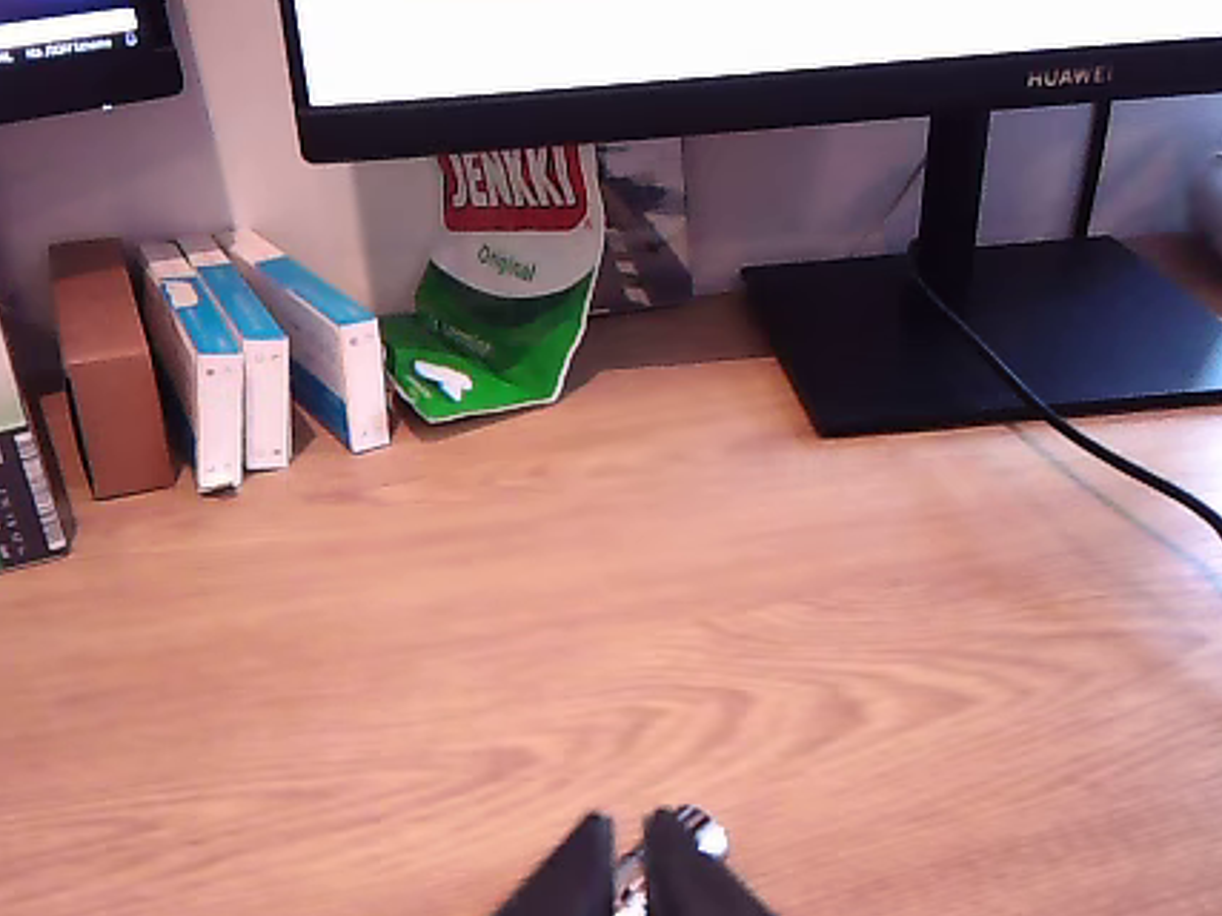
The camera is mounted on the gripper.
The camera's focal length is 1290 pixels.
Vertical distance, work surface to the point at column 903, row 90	11.8 centimetres
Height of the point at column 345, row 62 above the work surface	13.9 centimetres
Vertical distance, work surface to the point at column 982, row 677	0.0 centimetres
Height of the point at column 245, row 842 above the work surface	0.0 centimetres
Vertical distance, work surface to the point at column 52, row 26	15.1 centimetres
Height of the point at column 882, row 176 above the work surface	4.7 centimetres
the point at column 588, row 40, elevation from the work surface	14.1 centimetres
